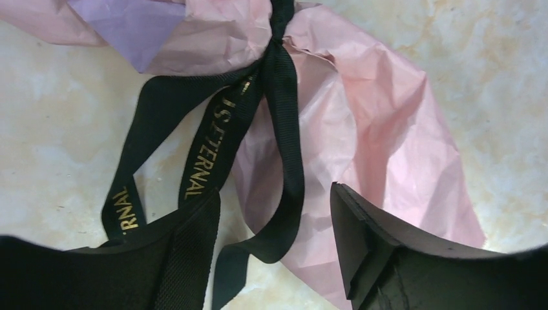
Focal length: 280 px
Is the Euclidean distance from the gripper fingertips to the pink paper at (377,143) at most 31 mm?
a) Yes
b) No

b) No

Toward the pink paper at (377,143): must the black ribbon at (172,95) shift left or right in the frame?
a) right
b) left

a) right

hey, quick one: if someone slid the black ribbon at (172,95) over to the pink paper at (377,143), would it be getting closer to the camera or farther from it?
a) farther
b) closer

a) farther

Judging by the image, which way, down or up, should the black ribbon at (172,95) go to reach the pink paper at (377,143)?
a) up
b) down

b) down

